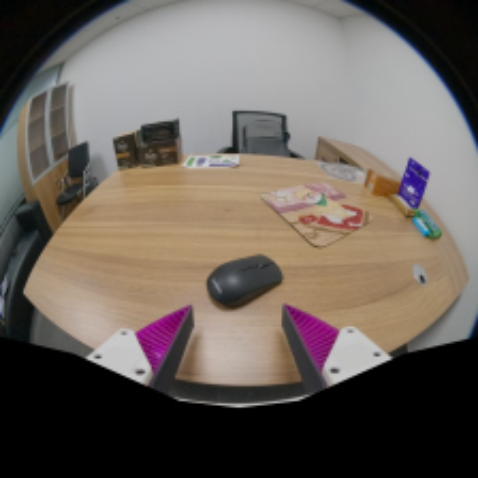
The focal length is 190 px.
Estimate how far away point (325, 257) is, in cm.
30.9
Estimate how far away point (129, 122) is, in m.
1.394
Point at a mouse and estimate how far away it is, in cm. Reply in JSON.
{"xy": [235, 282], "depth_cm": 22.9}
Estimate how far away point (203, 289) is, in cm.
25.7
